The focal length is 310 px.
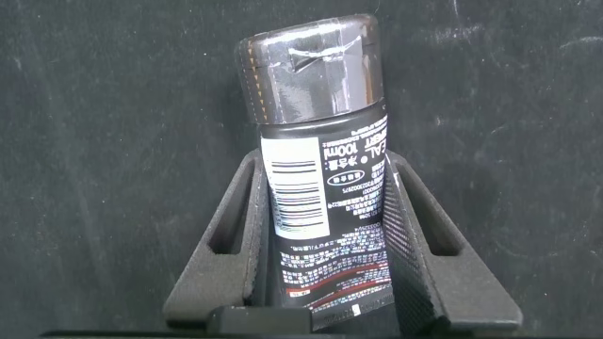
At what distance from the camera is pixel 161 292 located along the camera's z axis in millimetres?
134

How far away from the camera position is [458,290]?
69 millimetres

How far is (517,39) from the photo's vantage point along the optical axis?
0.132 m

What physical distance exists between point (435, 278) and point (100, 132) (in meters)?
0.130

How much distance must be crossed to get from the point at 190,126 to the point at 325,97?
0.064 metres

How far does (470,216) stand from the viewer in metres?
0.143

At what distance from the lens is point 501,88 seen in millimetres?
135

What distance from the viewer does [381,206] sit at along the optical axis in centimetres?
10.6

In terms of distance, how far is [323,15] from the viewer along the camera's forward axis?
4.87 inches

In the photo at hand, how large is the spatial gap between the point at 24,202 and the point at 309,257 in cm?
11.9

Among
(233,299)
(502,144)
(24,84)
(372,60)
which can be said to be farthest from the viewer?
(502,144)

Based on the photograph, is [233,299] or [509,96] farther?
[509,96]

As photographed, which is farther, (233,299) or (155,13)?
(155,13)

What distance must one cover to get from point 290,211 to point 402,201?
35 millimetres

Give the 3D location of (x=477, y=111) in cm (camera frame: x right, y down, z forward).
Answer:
(7.9, -2.7, 13.5)

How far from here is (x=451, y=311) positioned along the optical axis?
6.5 cm

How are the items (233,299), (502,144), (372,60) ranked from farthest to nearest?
(502,144) > (372,60) > (233,299)

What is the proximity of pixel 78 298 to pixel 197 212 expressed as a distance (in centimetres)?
6.4

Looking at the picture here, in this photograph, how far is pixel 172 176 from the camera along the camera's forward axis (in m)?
0.127

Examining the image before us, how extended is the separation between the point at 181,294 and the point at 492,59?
0.489 feet

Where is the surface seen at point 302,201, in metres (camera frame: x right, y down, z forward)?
(0.001, 0.009, 0.098)

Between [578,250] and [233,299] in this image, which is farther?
[578,250]

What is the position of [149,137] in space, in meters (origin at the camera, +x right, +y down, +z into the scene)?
(-0.061, -0.015, 0.124)
